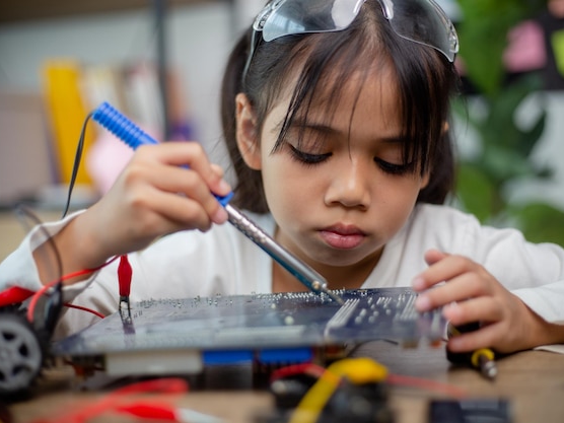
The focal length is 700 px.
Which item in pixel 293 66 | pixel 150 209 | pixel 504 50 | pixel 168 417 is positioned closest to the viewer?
pixel 168 417

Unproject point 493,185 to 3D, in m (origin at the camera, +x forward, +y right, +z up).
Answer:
(1.61, 0.48, 0.06)

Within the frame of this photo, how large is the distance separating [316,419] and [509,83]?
5.58ft

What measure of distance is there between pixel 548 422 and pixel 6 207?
1.74 m

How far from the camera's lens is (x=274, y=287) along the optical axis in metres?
0.95

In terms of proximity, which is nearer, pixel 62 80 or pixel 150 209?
pixel 150 209

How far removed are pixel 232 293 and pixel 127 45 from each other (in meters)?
1.50

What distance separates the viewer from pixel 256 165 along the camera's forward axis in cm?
91

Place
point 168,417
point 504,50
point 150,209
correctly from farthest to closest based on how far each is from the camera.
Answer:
point 504,50, point 150,209, point 168,417

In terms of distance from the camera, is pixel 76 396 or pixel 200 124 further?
pixel 200 124

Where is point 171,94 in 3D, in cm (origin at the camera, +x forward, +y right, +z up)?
(212, -33, 35)

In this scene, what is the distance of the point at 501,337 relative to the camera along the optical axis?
0.60 m

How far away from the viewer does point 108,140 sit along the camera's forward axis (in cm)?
195

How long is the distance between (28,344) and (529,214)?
121cm

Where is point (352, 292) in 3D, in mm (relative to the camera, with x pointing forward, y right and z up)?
(666, 67, -77)

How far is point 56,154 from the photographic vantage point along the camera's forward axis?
83.6 inches

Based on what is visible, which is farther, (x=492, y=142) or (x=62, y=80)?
(x=62, y=80)

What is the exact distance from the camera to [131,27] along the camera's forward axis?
7.32 ft

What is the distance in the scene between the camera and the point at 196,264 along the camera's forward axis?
947mm

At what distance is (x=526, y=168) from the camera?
1.54 m

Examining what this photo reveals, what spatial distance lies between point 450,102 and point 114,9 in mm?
1589

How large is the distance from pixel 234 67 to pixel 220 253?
0.87 feet

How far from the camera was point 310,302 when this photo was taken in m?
0.63
